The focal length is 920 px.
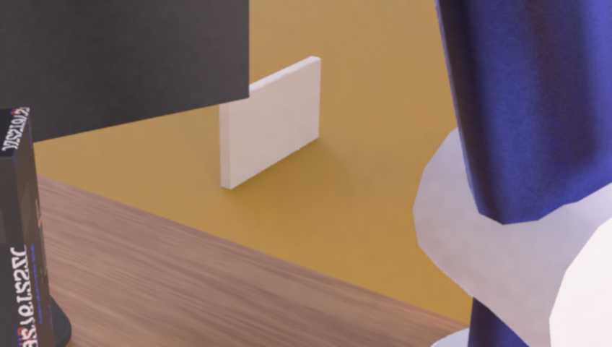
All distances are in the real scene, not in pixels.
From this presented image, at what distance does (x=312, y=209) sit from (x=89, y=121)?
77.05 inches

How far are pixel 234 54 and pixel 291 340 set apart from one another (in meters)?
0.21

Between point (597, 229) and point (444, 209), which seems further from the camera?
point (444, 209)

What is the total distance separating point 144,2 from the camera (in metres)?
0.62

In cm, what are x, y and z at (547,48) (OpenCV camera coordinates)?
(9.8, -5.1, 37.3)

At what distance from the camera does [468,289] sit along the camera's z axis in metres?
0.48

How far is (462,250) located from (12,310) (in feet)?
0.74

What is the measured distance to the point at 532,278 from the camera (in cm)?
41.6

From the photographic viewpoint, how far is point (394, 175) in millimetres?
2794

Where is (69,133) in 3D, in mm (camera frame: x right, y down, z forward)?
(-161, -27, 628)

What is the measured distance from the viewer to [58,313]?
0.62 m

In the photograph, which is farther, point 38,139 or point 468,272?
point 38,139

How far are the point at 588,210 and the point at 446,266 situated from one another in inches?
3.96

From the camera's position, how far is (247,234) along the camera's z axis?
2.44 metres

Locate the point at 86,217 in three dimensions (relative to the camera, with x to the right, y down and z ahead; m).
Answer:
(-0.182, 0.036, 0.762)

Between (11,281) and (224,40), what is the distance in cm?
28.1

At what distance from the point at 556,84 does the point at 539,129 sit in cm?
2.2

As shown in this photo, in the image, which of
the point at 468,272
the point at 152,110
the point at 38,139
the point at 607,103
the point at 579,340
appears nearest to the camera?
the point at 607,103

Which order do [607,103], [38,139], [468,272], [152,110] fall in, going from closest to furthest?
1. [607,103]
2. [468,272]
3. [38,139]
4. [152,110]

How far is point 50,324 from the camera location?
0.52 metres

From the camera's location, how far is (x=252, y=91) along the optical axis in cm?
264.4

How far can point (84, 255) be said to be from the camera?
706 millimetres

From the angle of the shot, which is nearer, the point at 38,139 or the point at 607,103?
the point at 607,103
